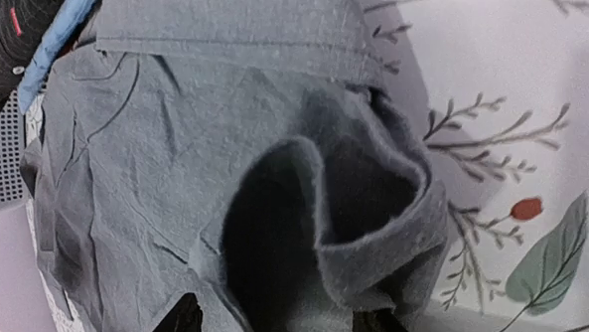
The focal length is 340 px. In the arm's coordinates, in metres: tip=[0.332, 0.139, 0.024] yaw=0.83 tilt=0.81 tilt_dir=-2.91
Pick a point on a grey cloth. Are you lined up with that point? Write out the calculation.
Grey cloth: pixel (227, 157)
Spot straight below the gripper: (307, 288)
Error right in the picture ~ -0.035 m
Error up in the picture ~ 0.043 m
Picture right, in the arm's axes = (cos(yaw), sin(yaw)) = (cos(0.83), sin(0.83)) = (0.675, 0.738)
Picture up, in the arm's axes = (-sin(yaw), cos(yaw)) = (-0.738, 0.675)
Move = error right * picture right + error up * picture up = -0.035 * (0.675, 0.738) + 0.043 * (-0.738, 0.675) = (-0.055, 0.003) m
Goal = tip + move = (0.332, 0.139) + (-0.055, 0.003) = (0.277, 0.142) m
Length of the move = sqrt((-0.055)**2 + 0.003**2) = 0.055 m
Lined up (within 0.02 m)? 0.055 >= 0.02, so no
